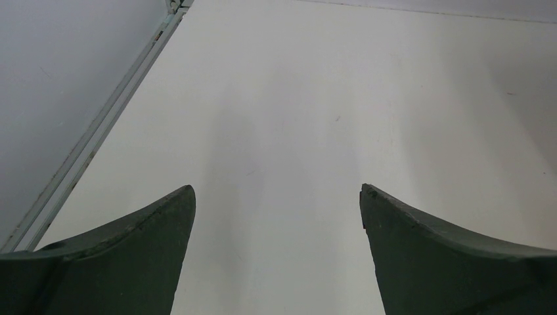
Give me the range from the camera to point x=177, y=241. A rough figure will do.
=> About 12 centimeters
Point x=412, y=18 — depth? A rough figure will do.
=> About 43 centimeters
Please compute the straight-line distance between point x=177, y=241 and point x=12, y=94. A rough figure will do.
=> About 26 centimeters
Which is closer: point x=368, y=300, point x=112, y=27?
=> Point x=368, y=300
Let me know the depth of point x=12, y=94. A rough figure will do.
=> About 26 centimeters
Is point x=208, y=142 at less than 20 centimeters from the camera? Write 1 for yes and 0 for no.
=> 0
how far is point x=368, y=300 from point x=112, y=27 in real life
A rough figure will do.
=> About 43 centimeters
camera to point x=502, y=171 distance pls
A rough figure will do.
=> About 28 centimeters
